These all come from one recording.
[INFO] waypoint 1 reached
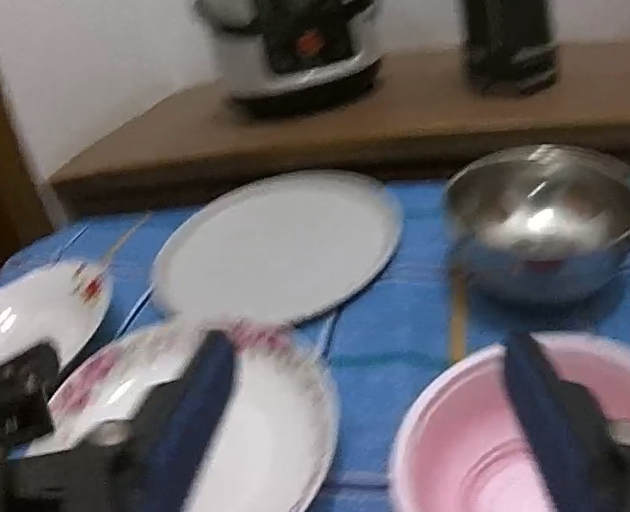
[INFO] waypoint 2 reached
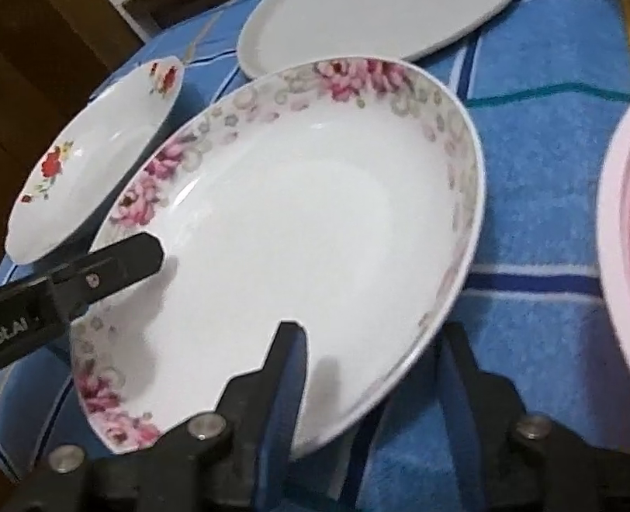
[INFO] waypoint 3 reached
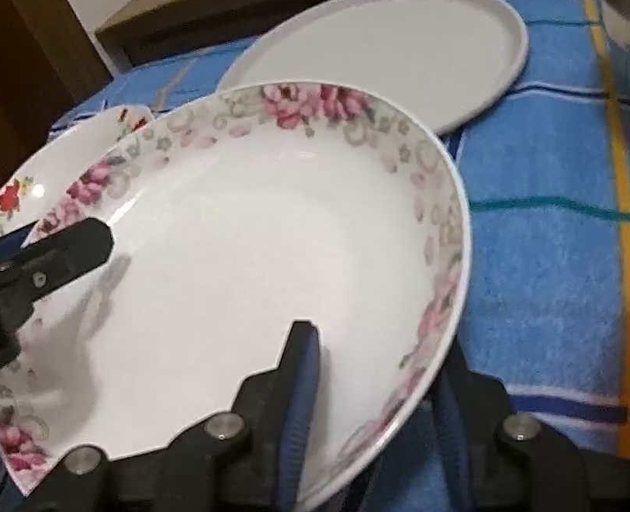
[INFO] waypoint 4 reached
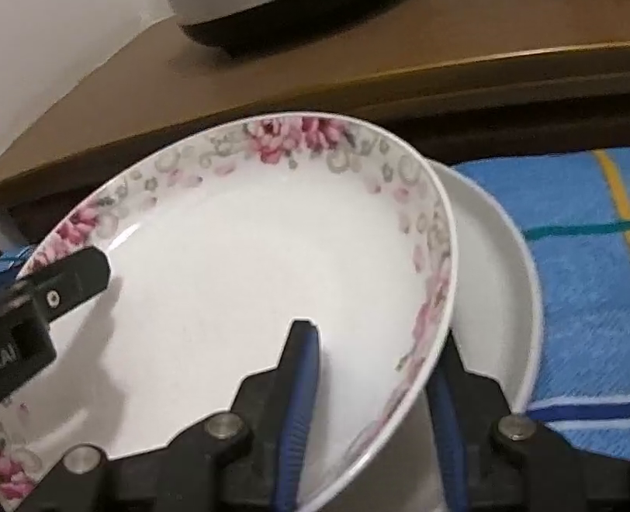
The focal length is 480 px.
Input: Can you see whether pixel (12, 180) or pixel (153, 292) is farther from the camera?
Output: Given pixel (12, 180) and pixel (153, 292), the farther one from the lens is pixel (12, 180).
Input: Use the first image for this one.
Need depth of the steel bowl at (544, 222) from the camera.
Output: The estimated depth of the steel bowl at (544, 222) from the camera is 30.4cm.
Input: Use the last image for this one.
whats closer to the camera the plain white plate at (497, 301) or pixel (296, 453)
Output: For the plain white plate at (497, 301) versus pixel (296, 453), closer to the camera is pixel (296, 453).
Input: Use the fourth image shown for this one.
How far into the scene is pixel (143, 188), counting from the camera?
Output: From where the picture was taken, pixel (143, 188) is about 20.2cm away.
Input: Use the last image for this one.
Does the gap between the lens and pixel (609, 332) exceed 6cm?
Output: yes
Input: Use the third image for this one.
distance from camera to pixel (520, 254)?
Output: The scene depth at pixel (520, 254) is 16.2cm.
